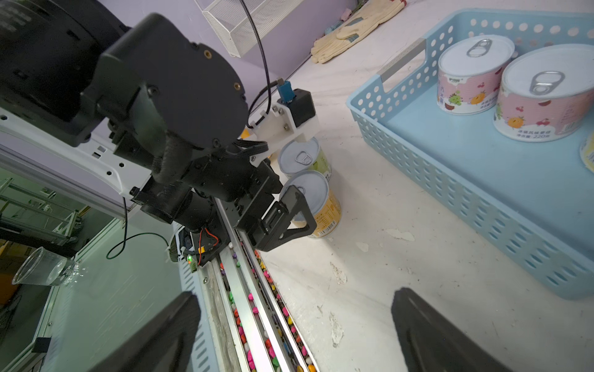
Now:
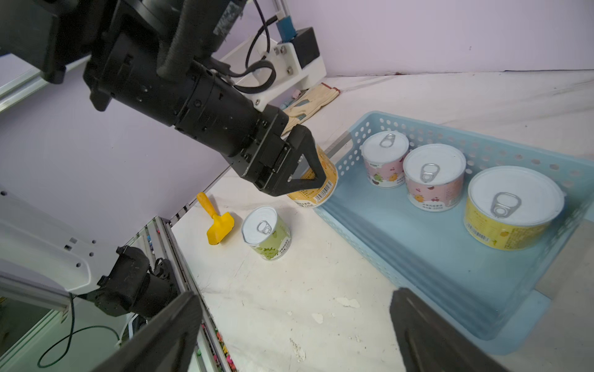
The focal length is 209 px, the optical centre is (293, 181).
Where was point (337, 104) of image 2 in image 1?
[401, 20]
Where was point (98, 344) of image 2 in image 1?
[151, 248]
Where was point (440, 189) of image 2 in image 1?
[559, 105]
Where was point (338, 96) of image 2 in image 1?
[403, 9]
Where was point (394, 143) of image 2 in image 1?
[490, 50]
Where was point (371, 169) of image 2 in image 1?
[449, 86]
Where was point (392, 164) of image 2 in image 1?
[482, 78]
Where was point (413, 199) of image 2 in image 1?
[504, 126]
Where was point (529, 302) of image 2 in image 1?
out of view
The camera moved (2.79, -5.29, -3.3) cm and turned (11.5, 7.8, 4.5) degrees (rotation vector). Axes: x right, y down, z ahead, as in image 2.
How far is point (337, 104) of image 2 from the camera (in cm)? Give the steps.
In image 1: (401, 20)
Lens distortion: small, but non-square pixels can throw off triangulation
Depth: about 62.9 cm
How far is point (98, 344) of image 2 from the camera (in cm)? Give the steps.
In image 1: (151, 248)
Lens distortion: small, but non-square pixels can throw off triangulation
Depth: about 43.4 cm
